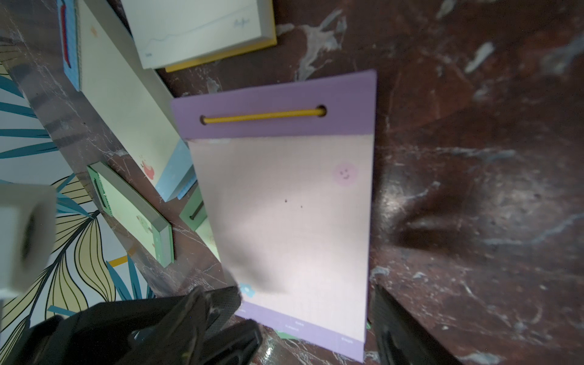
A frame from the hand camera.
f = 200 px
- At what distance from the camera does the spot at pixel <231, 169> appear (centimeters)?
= 10.6
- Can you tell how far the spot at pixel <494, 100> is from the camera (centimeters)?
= 6.7
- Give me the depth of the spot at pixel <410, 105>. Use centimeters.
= 7.9
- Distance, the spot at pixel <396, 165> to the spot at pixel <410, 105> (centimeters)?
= 2.4
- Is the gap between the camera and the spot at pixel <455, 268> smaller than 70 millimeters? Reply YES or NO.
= NO
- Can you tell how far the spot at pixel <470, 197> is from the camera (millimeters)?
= 81
